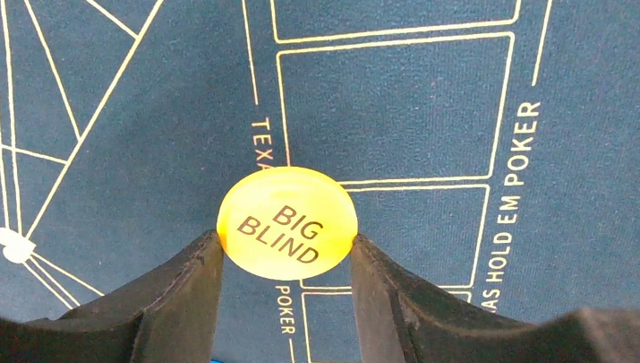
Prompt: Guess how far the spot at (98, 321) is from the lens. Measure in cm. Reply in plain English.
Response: Maybe 6.2 centimeters.

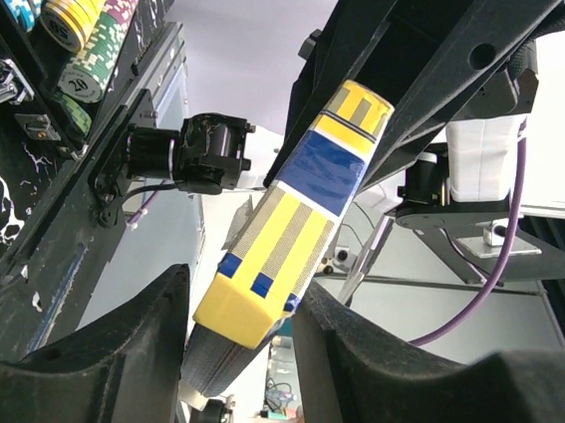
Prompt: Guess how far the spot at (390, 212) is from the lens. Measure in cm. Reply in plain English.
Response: Maybe 54.7 centimeters.

